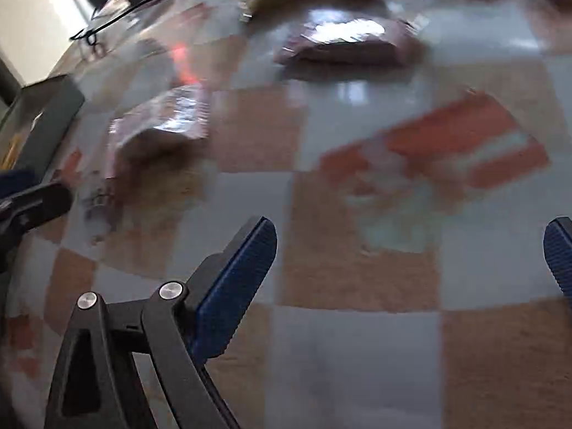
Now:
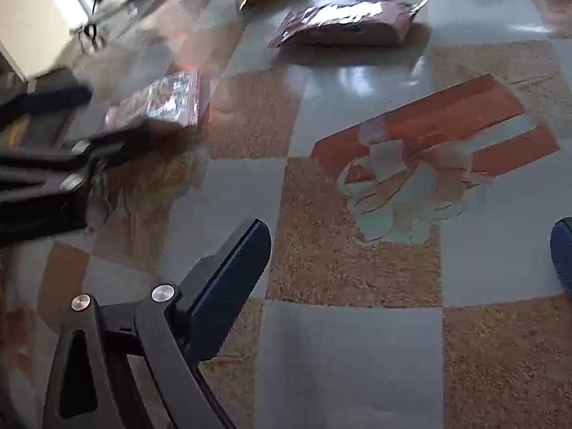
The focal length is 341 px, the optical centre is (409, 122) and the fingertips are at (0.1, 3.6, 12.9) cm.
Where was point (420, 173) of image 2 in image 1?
[420, 186]
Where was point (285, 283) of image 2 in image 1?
[292, 290]
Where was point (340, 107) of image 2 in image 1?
[343, 123]
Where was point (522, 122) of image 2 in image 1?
[516, 137]
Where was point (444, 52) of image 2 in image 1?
[442, 70]
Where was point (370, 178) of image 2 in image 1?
[372, 191]
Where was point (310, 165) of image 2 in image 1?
[315, 178]
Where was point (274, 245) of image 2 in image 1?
[280, 252]
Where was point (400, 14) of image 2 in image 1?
[402, 34]
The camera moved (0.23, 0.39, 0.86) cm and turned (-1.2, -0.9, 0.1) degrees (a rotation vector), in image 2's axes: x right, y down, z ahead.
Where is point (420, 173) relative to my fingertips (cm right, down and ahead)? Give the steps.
Match in image 1: (420, 186)
Lens distortion: small
Corrected for the turn = (420, 186) rotated by (1.2, 0.9, -0.1) degrees = (425, 179)
Disparity in y = 179 - 173 = 6 px, too small to triangulate
Depth by eye ≈ 13.3 cm
Right of the camera = (x - centre x) × depth / focal length = (420 - 409) × 13.3 / 341 = 0.4 cm
Down from the camera = (y - centre y) × depth / focal length = (173 - 122) × 13.3 / 341 = 2.0 cm
Offset = (right, down, depth) - fingertips = (0.4, 2.0, 13.3) - (0.1, 3.6, 12.9) = (0.3, -1.6, 0.4) cm
Would the fingertips close on that exact spot? maybe
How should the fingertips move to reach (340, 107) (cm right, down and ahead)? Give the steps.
Match in image 1: (343, 123)
Lens distortion: small
Corrected for the turn = (343, 123) rotated by (1.2, 0.9, -0.1) degrees = (349, 116)
Disparity in x = 349 - 340 = 9 px, too small to triangulate
Depth by eye ≈ 16.0 cm
Right of the camera = (x - centre x) × depth / focal length = (340 - 409) × 16.0 / 341 = -3.2 cm
Down from the camera = (y - centre y) × depth / focal length = (107 - 122) × 16.0 / 341 = -0.7 cm
Offset = (right, down, depth) - fingertips = (-3.2, -0.7, 16.0) - (0.1, 3.6, 12.9) = (-3.3, -4.3, 3.1) cm
Would the fingertips close on that exact spot? no
